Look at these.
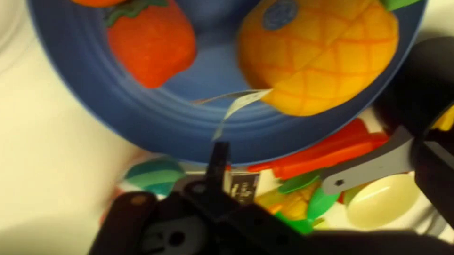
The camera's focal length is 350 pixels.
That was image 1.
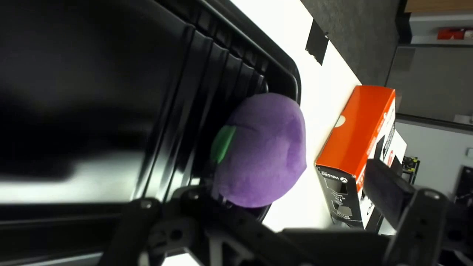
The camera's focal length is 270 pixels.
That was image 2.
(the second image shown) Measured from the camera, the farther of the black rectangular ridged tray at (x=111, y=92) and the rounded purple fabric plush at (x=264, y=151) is the rounded purple fabric plush.
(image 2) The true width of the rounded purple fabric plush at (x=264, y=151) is 7cm.
